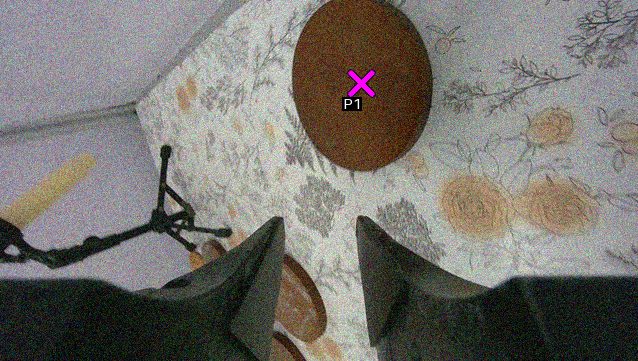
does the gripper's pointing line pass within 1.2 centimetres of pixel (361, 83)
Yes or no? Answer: No
